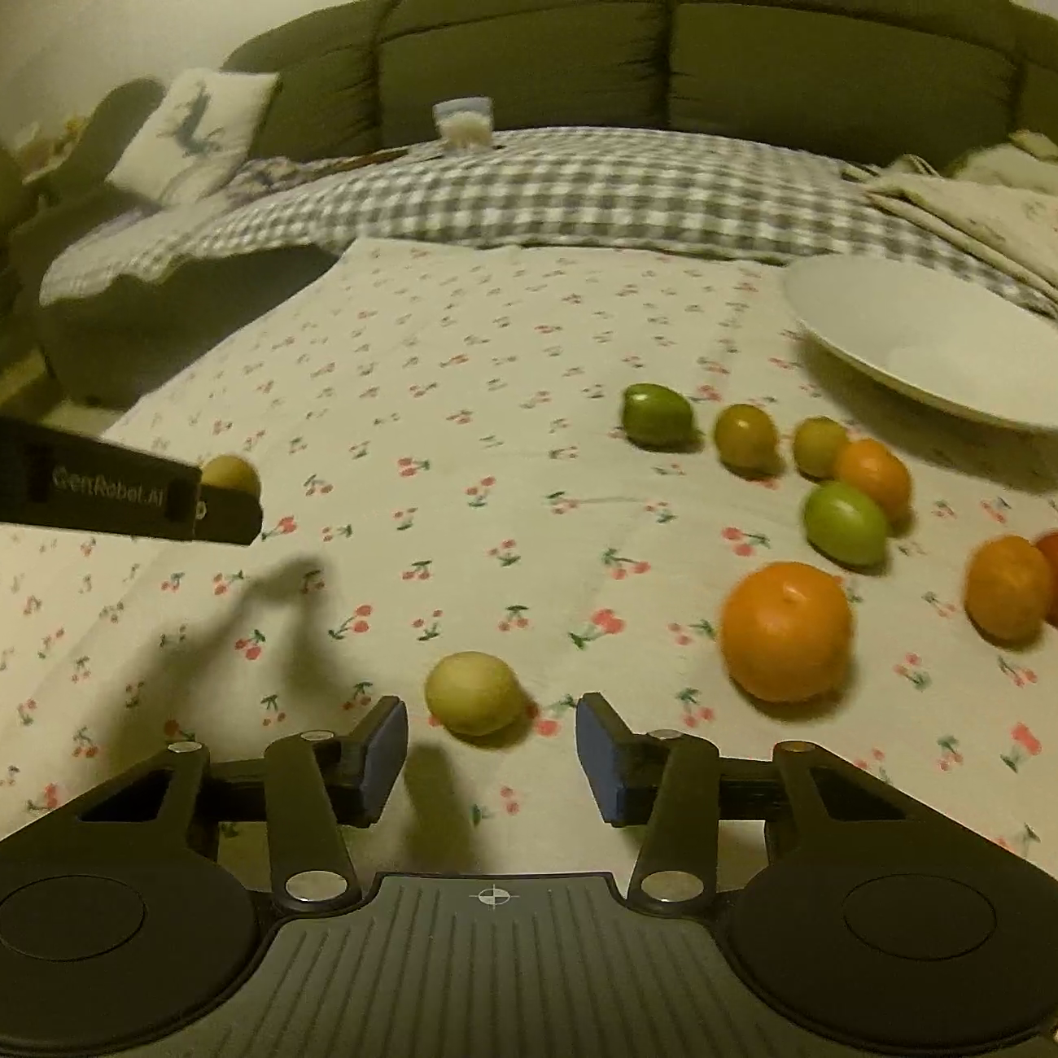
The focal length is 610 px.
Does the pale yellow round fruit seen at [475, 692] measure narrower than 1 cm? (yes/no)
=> no
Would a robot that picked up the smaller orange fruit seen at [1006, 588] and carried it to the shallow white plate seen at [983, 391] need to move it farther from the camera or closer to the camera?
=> farther
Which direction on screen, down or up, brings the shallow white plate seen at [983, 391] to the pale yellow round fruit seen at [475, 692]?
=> down
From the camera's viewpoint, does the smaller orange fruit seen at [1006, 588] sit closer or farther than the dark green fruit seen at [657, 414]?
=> closer
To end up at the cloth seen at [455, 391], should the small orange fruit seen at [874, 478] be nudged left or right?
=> left
